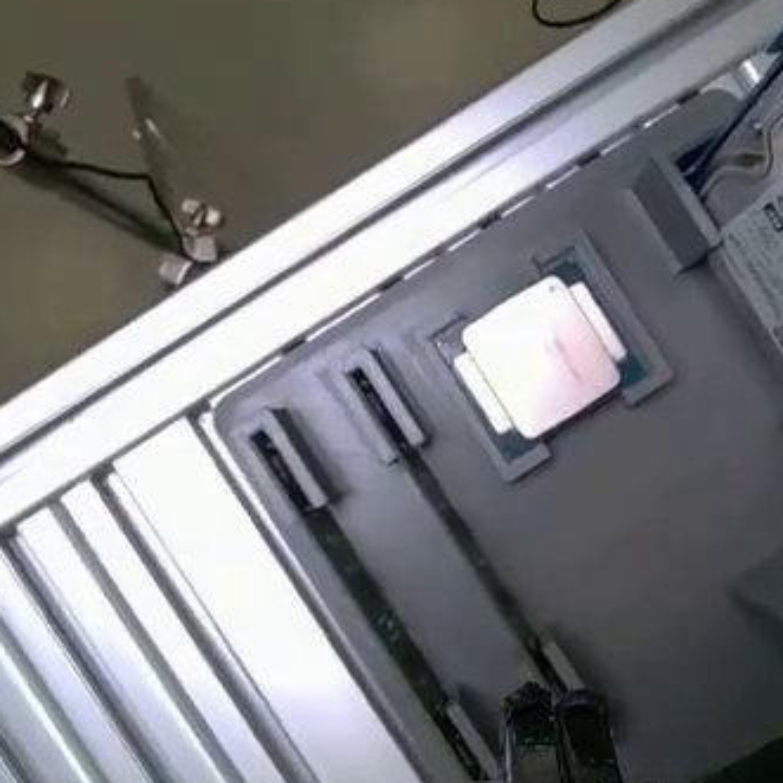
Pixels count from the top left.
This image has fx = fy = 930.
To get the processor chip near (x=540, y=360) centred in the shot as soon as possible, should the camera turn left or right?
Right.
With x increasing rightward, is the step dx from the processor chip near (x=540, y=360) to the image centre positive?
No.
